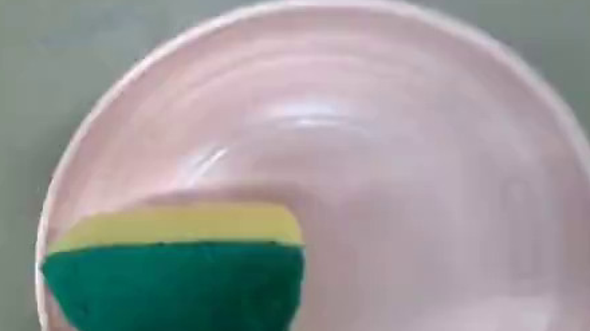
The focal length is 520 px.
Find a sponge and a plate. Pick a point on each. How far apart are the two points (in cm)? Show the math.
Sponge: at (185, 291), depth: about 12.9 cm
Plate: at (439, 177), depth: about 18.9 cm
Gap across the image: about 9.4 cm
Depth gap = 18.9 - 12.9 = 6.0 cm
Distance = sqrt(gap across the image^2 + depth gap^2) = sqrt(9.4^2 + 6.0^2) = 11.2 cm
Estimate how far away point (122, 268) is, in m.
0.130
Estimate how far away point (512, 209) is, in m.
0.185
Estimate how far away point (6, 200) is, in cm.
20.5
